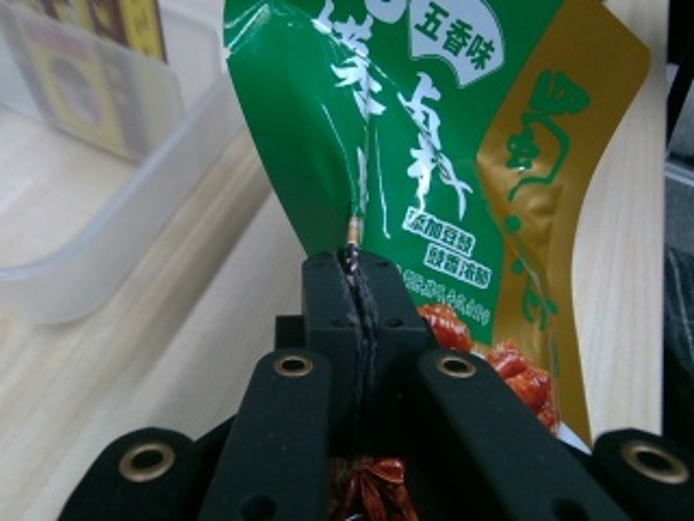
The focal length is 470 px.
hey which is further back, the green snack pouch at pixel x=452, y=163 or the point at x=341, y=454 green snack pouch at pixel x=452, y=163
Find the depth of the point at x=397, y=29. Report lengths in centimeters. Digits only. 12.8
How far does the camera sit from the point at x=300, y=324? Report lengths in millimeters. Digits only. 91
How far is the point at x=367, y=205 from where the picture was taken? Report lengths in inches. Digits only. 5.0
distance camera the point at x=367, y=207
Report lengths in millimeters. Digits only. 126
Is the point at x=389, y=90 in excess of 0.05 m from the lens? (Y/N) Y
